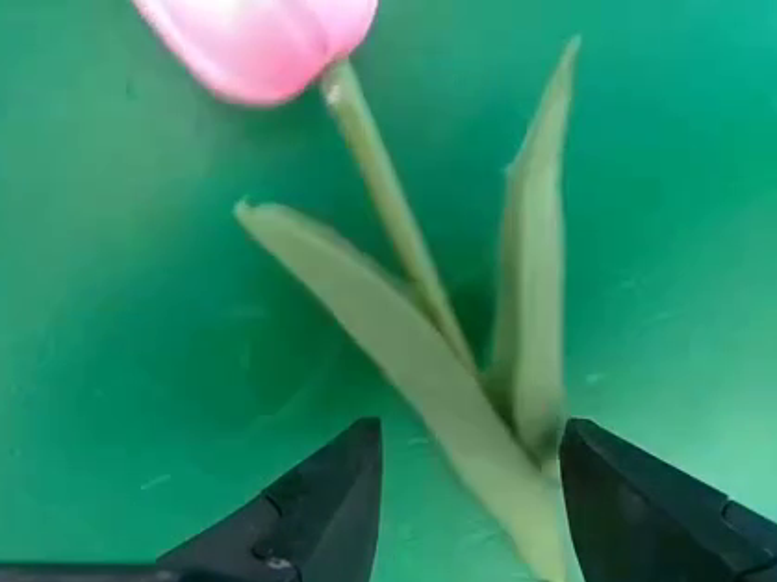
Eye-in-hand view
Query: need to line up on the green stem at (342, 84), how much each way
(A) 2.0 centimetres to the right, then 6.2 centimetres down
(B) 2.0 centimetres to the left, then 6.2 centimetres down
(C) 2.0 centimetres to the right, then 6.2 centimetres up
(D) 2.0 centimetres to the left, then 6.2 centimetres up
Result: D
Query: How should I move, left or right, to get my gripper in line with the leaf at (523, 380)?
(A) right
(B) left
Result: A
Query: In the wrist camera's image, what's the vertical gap between the leaf at (523, 380) and the gripper's pointing direction?
Result: 0.8 centimetres up
Query: From the gripper's perspective, how far above or below its aim is the pink tulip at (254, 47)?
(A) 6.6 centimetres down
(B) 6.6 centimetres up
Result: B
Query: Is the gripper to the left of the pink tulip at (254, 47) in the image?
(A) No
(B) Yes
Result: A
